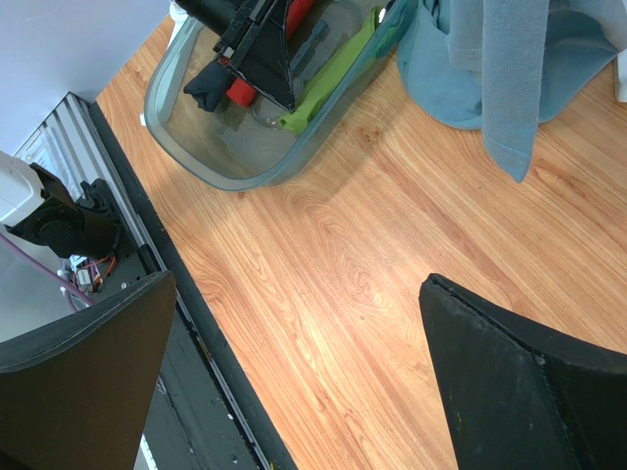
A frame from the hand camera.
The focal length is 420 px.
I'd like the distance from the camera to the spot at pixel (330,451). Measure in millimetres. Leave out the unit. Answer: 408
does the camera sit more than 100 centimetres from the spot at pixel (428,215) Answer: nope
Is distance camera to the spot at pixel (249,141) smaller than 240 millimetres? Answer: nope
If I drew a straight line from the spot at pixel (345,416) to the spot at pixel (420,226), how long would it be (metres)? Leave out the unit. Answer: 0.198
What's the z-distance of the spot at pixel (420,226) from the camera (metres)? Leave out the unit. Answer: 0.418
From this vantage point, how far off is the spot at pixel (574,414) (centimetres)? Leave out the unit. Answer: 6.7
